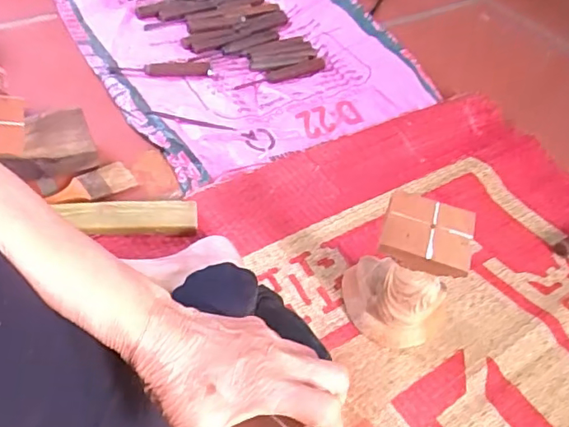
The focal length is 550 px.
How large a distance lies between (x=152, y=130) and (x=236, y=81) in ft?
0.587

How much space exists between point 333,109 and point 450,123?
0.586 ft

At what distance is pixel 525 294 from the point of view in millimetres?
660

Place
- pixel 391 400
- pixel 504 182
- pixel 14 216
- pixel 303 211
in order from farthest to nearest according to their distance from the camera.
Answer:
pixel 504 182
pixel 303 211
pixel 391 400
pixel 14 216

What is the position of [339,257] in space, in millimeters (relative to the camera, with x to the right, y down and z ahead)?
(65, 52, 654)

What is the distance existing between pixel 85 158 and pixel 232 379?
47.9 centimetres

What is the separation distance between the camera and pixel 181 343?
1.078ft

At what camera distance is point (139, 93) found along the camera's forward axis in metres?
0.835

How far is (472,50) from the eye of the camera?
102.1 centimetres

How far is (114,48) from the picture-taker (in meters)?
0.932

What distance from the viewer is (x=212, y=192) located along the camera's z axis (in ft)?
2.346

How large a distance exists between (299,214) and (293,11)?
492mm

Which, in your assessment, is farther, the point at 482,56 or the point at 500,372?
the point at 482,56

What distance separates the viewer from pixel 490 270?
0.674m

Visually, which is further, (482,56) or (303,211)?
(482,56)

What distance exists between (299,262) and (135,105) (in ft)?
1.181

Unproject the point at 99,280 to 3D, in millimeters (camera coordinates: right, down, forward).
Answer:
(-107, 39, 316)

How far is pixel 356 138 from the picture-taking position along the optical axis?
2.634ft

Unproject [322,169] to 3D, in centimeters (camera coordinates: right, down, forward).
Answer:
(5.1, -5.9, 75.3)

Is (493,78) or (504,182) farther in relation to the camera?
(493,78)

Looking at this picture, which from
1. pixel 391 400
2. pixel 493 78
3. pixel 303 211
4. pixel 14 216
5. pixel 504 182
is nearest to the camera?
pixel 14 216

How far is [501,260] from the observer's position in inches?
26.95

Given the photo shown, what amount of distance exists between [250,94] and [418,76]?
272mm
